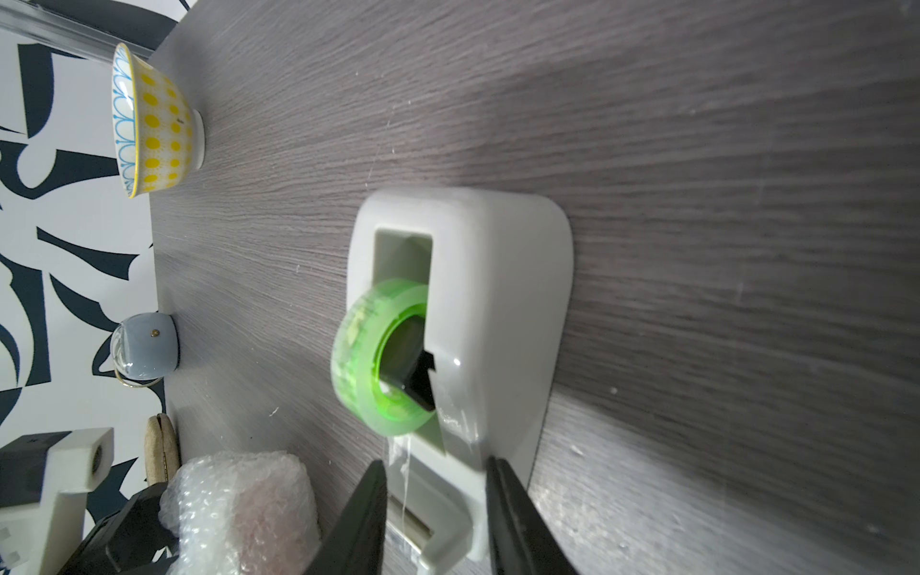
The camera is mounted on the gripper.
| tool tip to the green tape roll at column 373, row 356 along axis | 10 millimetres |
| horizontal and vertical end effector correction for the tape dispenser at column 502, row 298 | right: 13 millimetres; up: 50 millimetres |
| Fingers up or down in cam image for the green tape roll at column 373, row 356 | up |
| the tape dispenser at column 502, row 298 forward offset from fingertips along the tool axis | 9 millimetres |
